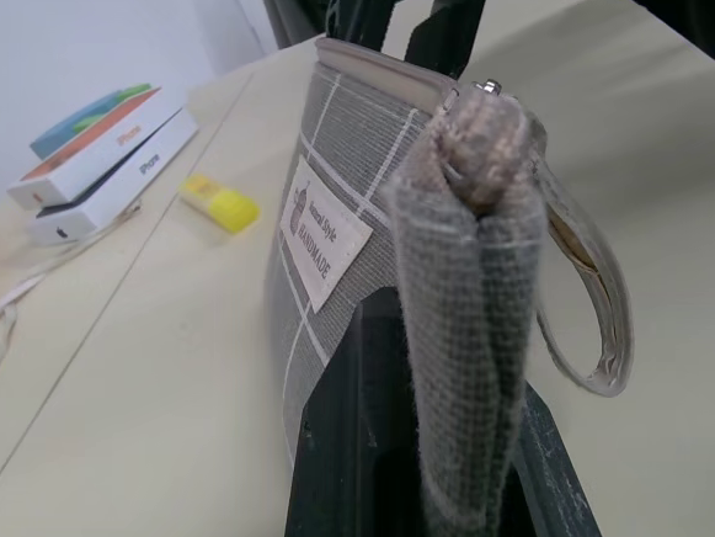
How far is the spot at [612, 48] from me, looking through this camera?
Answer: Around 30 cm.
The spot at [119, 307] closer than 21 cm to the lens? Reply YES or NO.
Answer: NO.
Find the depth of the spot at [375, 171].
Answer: Around 11 cm.
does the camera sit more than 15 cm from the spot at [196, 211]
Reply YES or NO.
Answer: YES.
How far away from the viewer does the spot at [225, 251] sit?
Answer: Around 30 cm.
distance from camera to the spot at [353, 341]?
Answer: Around 7 cm.
